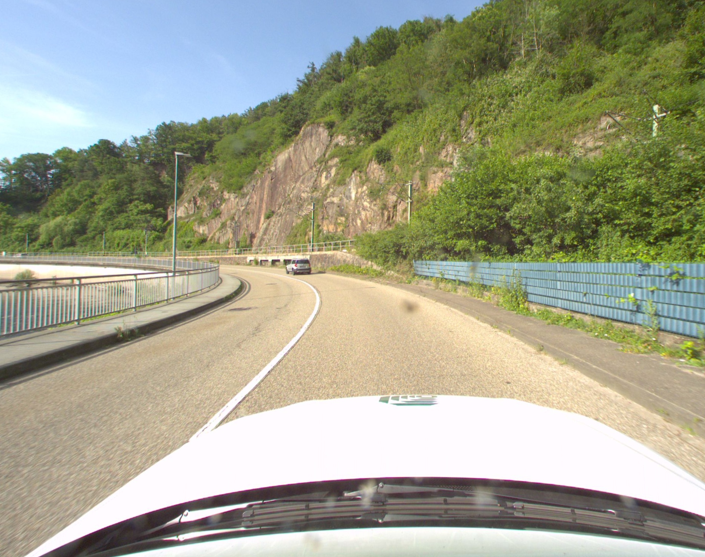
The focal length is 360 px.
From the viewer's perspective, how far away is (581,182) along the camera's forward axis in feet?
37.8

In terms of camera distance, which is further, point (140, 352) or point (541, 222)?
point (541, 222)

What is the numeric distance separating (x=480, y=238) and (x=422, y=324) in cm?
914

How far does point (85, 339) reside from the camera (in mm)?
8574

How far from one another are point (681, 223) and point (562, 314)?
5944mm

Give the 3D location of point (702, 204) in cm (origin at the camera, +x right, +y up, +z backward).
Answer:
(1018, 212, -897)

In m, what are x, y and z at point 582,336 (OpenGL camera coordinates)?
(4.10, -1.02, -5.90)

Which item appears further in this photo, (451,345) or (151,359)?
(151,359)

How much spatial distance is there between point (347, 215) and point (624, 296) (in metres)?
48.8

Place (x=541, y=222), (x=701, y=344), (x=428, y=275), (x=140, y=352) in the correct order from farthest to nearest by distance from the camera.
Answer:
(x=428, y=275)
(x=541, y=222)
(x=140, y=352)
(x=701, y=344)

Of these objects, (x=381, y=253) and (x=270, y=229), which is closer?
(x=381, y=253)

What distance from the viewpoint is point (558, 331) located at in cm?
644

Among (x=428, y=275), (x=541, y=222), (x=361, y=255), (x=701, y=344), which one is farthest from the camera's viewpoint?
(x=361, y=255)

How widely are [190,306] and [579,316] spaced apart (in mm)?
13045

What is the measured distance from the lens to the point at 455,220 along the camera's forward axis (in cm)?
1572

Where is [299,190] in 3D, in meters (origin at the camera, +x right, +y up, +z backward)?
(-10.22, 17.57, -73.08)

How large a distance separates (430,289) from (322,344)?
10679 mm

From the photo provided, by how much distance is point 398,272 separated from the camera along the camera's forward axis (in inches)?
992

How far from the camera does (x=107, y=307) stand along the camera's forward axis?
11310 millimetres

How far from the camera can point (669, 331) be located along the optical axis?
4.69m

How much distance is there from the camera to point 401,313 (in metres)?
10.4

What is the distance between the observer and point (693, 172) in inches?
355

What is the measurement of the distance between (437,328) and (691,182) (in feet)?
31.6
